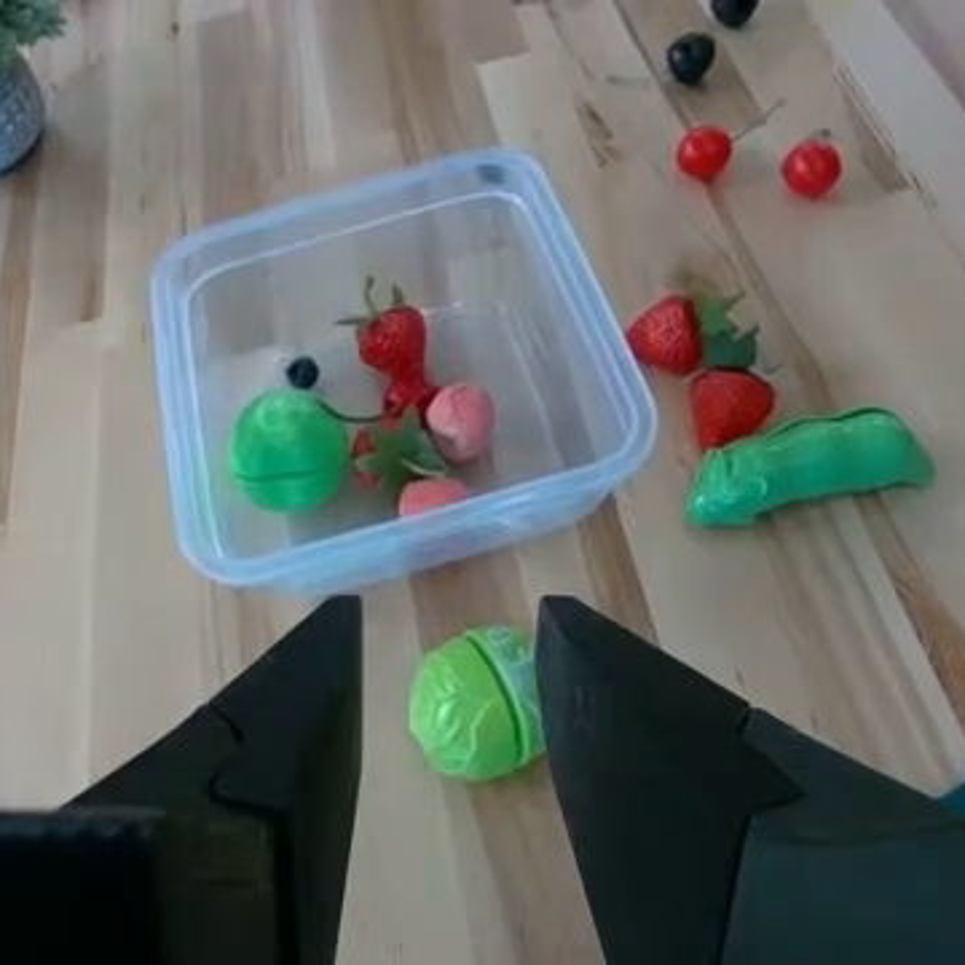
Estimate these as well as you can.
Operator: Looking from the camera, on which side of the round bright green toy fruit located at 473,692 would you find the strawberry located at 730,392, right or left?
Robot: Right.
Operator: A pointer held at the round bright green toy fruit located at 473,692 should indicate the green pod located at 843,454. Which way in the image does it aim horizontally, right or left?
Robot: Right.
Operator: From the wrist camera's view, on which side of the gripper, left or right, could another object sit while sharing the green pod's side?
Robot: Right.
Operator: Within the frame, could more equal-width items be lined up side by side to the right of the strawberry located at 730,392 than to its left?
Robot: No.
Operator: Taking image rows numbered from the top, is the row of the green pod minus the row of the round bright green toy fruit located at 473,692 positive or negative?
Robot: Negative.
